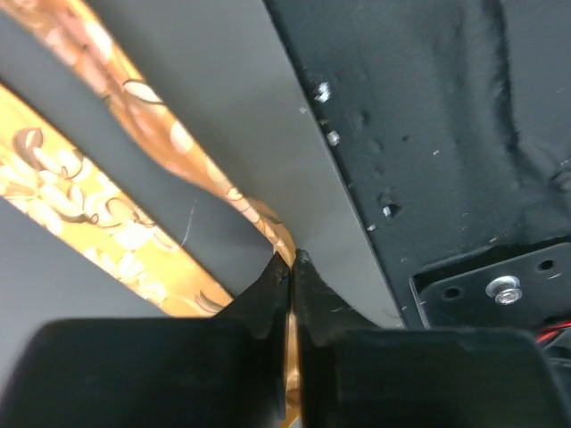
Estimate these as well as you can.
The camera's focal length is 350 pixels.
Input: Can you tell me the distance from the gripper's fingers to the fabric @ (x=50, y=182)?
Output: About 9.9cm
